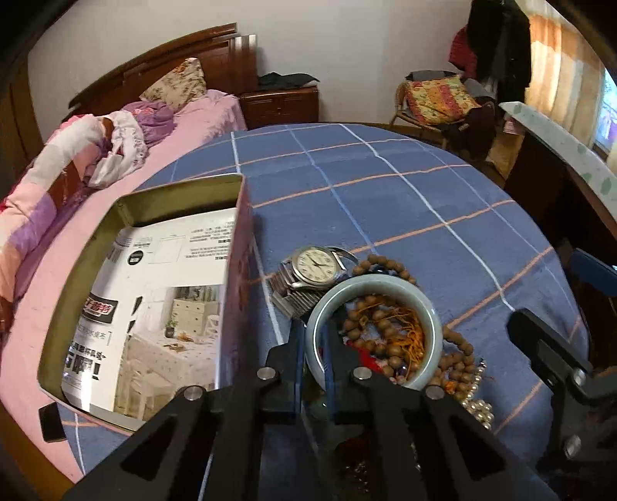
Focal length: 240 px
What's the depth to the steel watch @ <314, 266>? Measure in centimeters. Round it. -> Depth: 16 centimeters.
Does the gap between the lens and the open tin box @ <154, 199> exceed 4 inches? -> yep
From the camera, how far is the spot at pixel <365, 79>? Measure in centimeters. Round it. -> About 148 centimeters.
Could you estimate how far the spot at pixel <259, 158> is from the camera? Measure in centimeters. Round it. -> 28 centimeters from the camera.
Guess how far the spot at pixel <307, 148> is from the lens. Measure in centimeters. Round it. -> Its depth is about 30 centimeters.
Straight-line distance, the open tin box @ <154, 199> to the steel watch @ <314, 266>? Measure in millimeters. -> That's roughly 174 millimeters.
